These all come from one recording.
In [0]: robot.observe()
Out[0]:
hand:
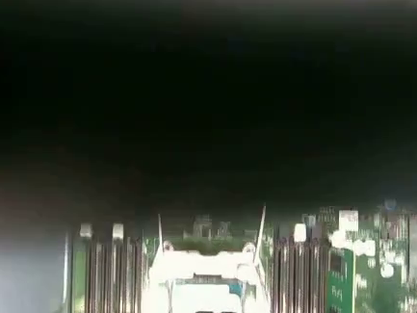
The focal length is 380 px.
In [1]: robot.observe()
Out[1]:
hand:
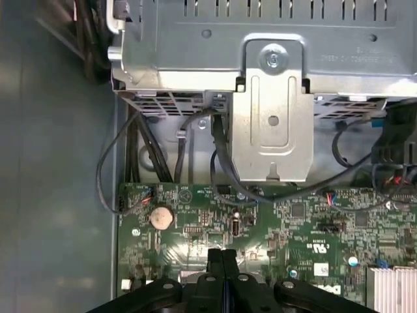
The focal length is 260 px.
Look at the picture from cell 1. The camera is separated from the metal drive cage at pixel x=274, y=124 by 6.0 inches.
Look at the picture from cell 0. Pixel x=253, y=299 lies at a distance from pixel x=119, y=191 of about 4.5 inches.
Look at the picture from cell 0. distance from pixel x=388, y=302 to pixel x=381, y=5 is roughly 7.5 inches
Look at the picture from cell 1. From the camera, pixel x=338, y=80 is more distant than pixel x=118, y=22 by 2.5 inches.
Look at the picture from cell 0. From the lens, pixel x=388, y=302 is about 10.0 inches away.
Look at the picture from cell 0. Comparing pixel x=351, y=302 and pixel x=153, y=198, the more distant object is pixel x=153, y=198.
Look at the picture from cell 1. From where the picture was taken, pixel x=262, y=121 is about 6.0 inches away.
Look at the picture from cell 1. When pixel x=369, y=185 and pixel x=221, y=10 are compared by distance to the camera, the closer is pixel x=221, y=10.
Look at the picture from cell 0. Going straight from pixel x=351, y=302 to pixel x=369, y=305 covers 1.7 inches.
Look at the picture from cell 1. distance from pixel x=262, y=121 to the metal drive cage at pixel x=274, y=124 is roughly 0.3 inches
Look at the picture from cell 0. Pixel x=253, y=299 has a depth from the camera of 9.8 inches.
